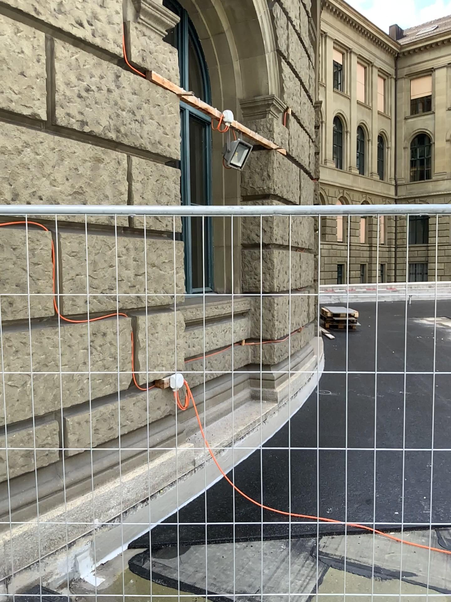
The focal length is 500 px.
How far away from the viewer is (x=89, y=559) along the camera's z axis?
2.81 meters

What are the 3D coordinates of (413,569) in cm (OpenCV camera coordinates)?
(106, 152, 284)

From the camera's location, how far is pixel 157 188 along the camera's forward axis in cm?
340

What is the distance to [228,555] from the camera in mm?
2957

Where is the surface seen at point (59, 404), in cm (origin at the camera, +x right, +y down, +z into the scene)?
(-88, 55, 265)

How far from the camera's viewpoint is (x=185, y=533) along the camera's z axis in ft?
10.3

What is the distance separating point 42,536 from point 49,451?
2.42 feet

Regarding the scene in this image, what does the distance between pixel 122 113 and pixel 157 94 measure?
0.41 metres

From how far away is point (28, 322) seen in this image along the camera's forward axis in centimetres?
228

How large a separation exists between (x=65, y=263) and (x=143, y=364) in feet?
2.56

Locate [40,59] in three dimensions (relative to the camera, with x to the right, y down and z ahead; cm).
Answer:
(-95, -123, 257)

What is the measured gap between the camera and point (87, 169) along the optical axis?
2.82 metres

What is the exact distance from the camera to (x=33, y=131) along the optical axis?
101 inches

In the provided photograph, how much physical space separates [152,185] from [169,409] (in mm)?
1541

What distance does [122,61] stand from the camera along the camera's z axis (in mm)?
3064

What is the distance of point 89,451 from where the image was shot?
9.58 ft

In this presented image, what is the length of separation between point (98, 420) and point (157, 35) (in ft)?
8.49
